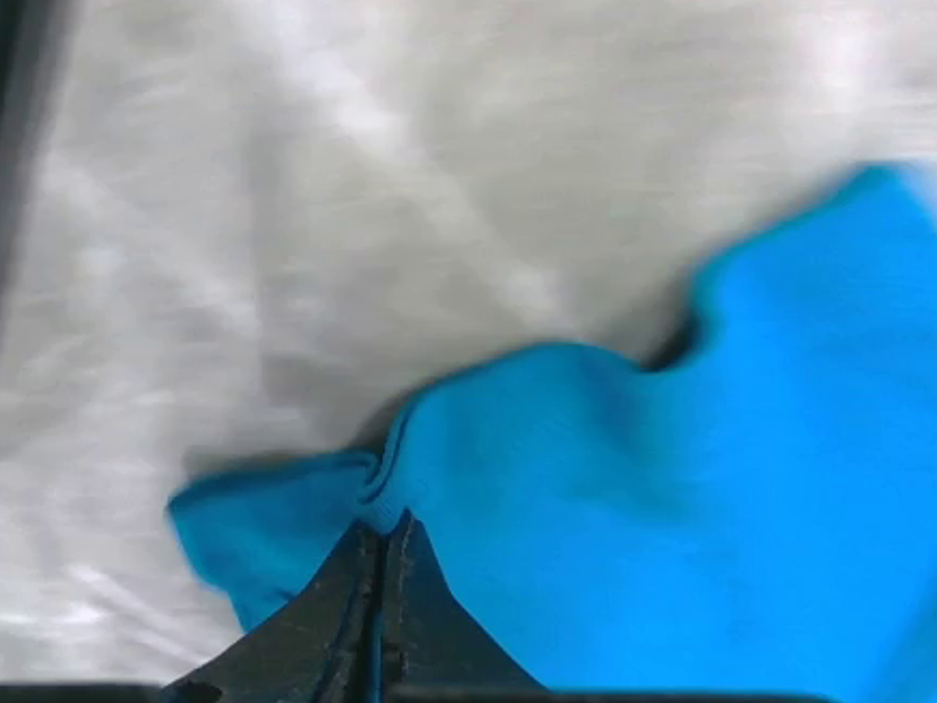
right of the claw: the teal cloth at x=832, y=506? Answer in JSON.
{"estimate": true}

